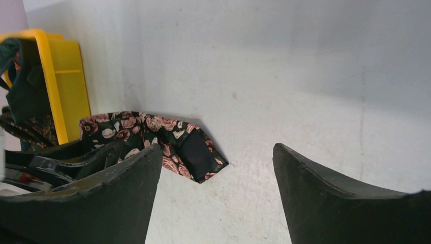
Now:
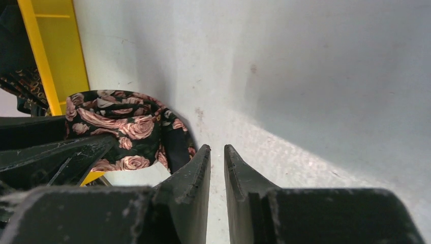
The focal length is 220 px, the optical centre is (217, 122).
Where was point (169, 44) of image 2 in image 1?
[170, 85]
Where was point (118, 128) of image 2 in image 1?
moved
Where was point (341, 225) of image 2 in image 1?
on the gripper
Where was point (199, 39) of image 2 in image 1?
[194, 79]
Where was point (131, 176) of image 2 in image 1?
hidden
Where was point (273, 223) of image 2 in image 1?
on the gripper
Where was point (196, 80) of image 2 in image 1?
[193, 108]
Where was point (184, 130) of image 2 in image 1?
moved
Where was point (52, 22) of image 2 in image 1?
[66, 76]
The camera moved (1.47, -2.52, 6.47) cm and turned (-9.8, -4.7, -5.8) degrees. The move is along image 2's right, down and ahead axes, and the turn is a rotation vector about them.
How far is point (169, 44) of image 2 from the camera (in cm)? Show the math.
In image 1: (170, 85)
Lens distortion: small
With the camera's turn undone = (170, 85) rotated by (9.8, 4.7, 5.8) degrees = (193, 42)
Shift in x = 193 − 169 = 24 px
Pixels from centre = 193 − 217 = -24 px
Depth = (focal length × move right − pixels from centre × move ahead) ÷ shift = (220 × 1.47 − (-24) × 6.47) ÷ 24 = (323.4 − (-155.28)) ÷ 24 = 478.68 ÷ 24 = 19.9 cm
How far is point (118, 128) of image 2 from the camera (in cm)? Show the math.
In image 1: it moved, so can't triangulate
Depth by eye ≈ 19.2 cm
